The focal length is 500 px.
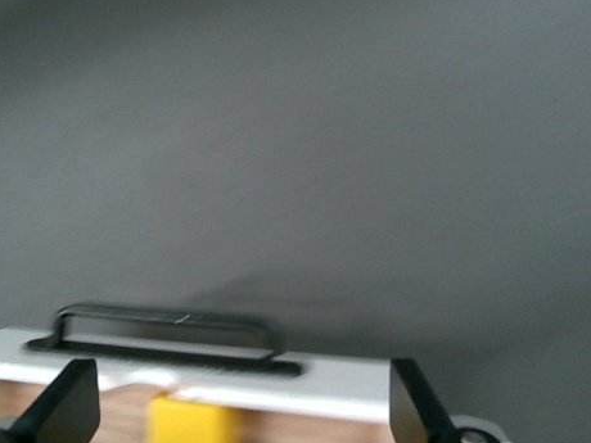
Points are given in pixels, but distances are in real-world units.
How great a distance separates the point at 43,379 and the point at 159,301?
0.557ft

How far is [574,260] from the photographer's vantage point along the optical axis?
1.470ft

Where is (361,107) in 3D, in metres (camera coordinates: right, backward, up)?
(0.060, -0.455, 0.105)

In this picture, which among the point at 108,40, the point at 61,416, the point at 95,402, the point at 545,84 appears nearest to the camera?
the point at 61,416

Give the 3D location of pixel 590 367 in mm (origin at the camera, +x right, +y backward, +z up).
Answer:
(258, -454, -128)

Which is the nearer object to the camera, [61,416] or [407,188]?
[61,416]

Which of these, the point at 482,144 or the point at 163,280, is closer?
the point at 482,144

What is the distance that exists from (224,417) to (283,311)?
14.6 cm

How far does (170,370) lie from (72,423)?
0.739ft

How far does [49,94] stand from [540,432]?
1.856 feet

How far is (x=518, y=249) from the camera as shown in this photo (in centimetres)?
45.2

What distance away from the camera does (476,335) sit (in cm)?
46.0

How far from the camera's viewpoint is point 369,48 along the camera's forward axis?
1.476ft

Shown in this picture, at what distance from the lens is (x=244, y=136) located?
1.536 ft

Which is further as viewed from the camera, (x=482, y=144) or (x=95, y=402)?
(x=482, y=144)

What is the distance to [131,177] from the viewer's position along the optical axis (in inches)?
19.01

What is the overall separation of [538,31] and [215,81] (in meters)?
0.29

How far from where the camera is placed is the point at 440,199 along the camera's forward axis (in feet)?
1.49

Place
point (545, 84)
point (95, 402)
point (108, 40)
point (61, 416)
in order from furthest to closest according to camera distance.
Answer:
point (108, 40) → point (545, 84) → point (95, 402) → point (61, 416)

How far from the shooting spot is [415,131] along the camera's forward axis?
45.2 centimetres

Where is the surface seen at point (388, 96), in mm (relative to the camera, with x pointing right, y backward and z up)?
(84, -452, 113)

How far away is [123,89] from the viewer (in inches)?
18.73

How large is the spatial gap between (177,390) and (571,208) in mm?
361
